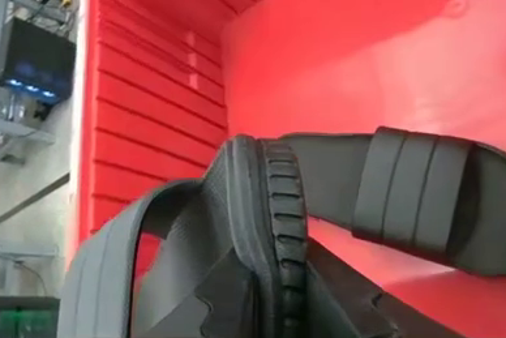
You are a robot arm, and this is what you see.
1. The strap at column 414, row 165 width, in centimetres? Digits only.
7.1
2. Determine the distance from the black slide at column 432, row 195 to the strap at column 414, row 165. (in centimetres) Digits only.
2.7
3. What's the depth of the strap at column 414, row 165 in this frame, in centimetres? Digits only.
32.6
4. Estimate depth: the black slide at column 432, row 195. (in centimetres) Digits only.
31.6
